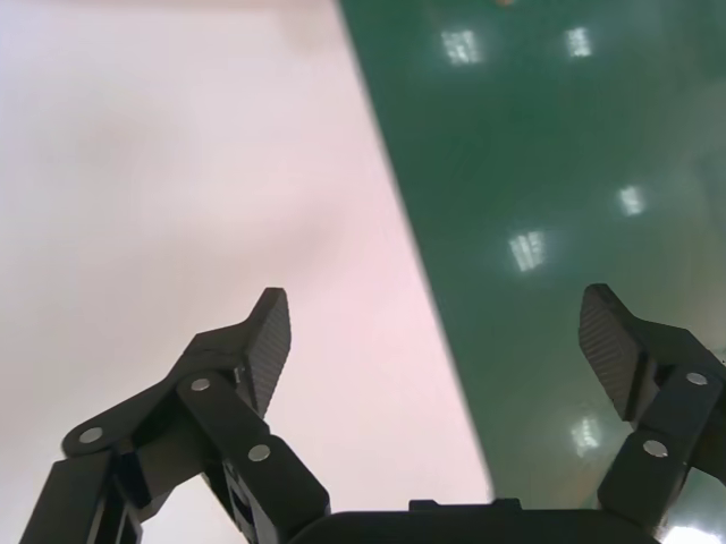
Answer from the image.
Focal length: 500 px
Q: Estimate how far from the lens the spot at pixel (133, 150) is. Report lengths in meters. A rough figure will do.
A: 0.30 metres
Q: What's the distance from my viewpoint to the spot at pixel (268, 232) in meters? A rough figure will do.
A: 0.33 metres
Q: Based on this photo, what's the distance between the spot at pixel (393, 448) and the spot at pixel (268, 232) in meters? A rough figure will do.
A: 0.18 metres
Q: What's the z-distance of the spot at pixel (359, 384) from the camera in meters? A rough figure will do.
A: 0.35 metres
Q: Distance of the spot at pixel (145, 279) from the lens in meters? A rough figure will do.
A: 0.29 metres
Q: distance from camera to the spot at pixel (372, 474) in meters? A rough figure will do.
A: 0.34 metres
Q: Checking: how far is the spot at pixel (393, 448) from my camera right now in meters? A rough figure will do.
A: 0.36 metres
